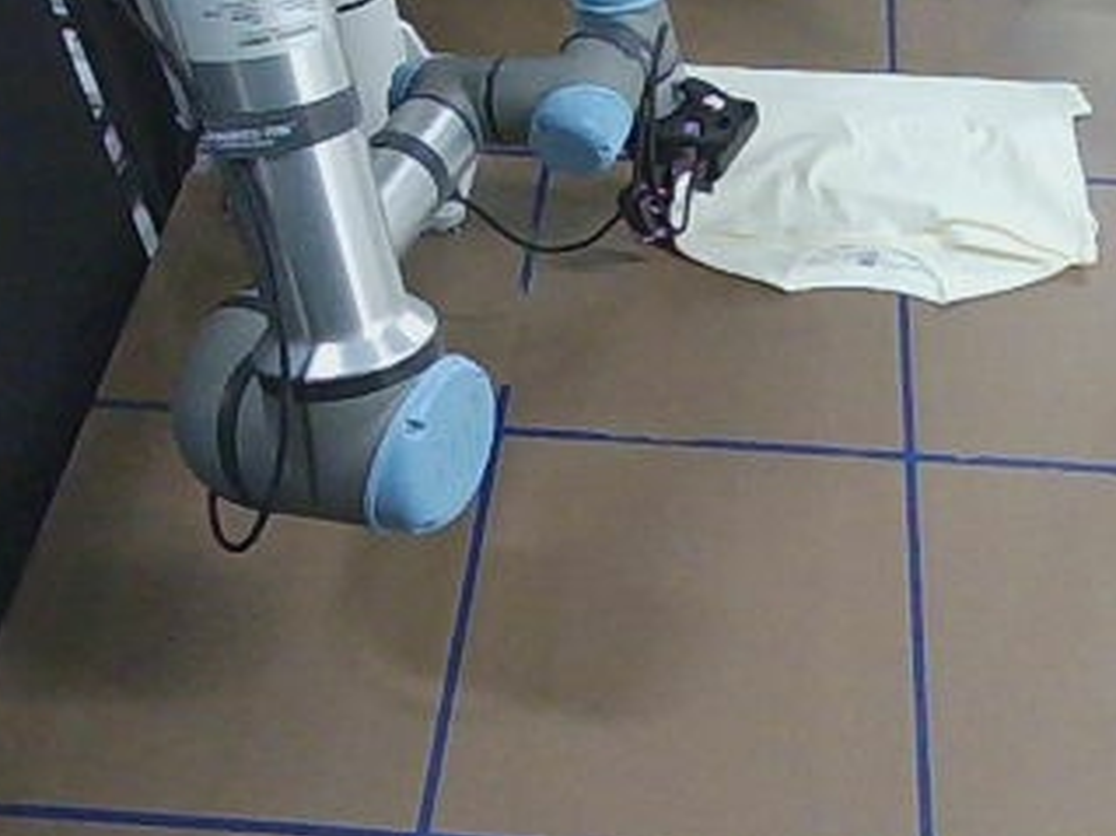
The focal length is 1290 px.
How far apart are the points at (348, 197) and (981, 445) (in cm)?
70.8
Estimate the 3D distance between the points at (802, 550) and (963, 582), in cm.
14.6
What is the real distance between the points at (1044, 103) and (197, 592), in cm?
107.2
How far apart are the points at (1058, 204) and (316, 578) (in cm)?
87.2
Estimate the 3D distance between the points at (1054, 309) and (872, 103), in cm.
34.4
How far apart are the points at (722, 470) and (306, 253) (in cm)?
56.2
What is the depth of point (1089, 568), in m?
1.166
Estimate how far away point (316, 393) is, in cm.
77.2
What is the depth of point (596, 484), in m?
1.216
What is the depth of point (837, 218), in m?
1.410
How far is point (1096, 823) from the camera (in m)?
1.030
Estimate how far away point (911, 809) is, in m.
1.034
